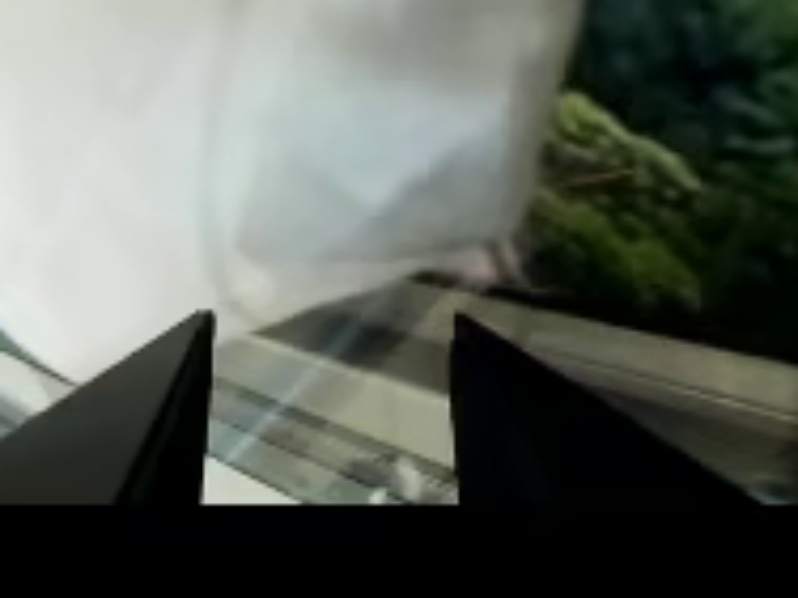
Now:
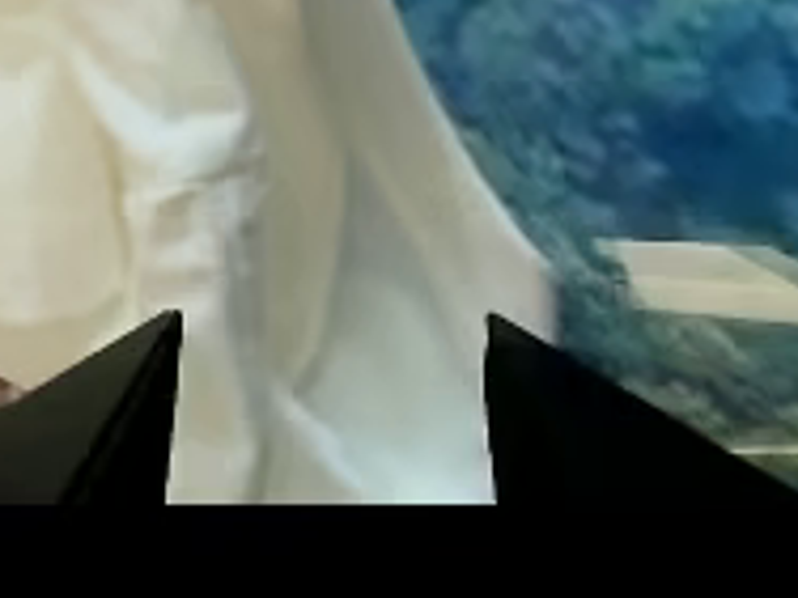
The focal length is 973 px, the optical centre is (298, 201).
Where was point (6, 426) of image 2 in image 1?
on the gripper
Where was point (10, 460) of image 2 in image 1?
on the gripper
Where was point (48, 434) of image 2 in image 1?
on the gripper
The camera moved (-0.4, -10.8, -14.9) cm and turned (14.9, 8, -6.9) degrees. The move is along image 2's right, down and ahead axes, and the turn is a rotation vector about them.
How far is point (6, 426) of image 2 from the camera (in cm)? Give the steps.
Match in image 1: it moves with the camera, so can't triangulate
Depth by eye ~ 11.0 cm
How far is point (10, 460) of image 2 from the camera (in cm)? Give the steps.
Match in image 1: it moves with the camera, so can't triangulate
Depth by eye ~ 10.2 cm
